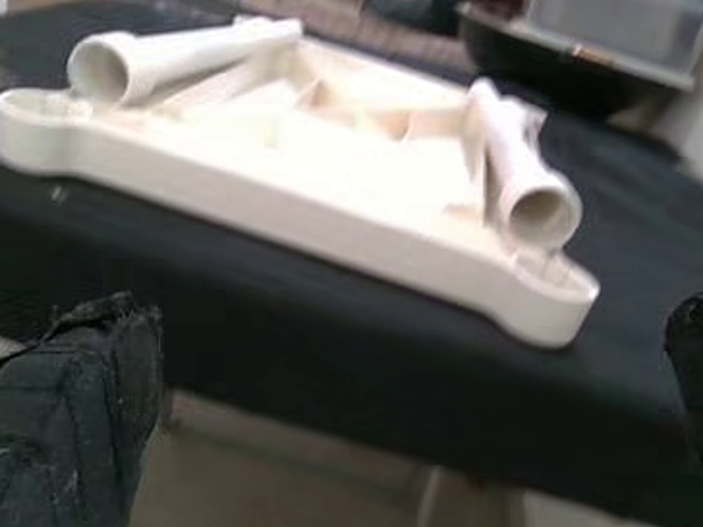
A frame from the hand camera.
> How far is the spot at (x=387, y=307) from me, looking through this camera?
I'd say 475 mm.
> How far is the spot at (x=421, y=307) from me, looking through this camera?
I'd say 485 mm.
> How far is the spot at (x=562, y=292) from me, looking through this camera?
I'd say 481 mm.
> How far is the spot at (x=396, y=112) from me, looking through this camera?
I'd say 809 mm.
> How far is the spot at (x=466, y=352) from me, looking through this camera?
I'd say 465 mm.
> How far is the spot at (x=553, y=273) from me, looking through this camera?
I'd say 502 mm.
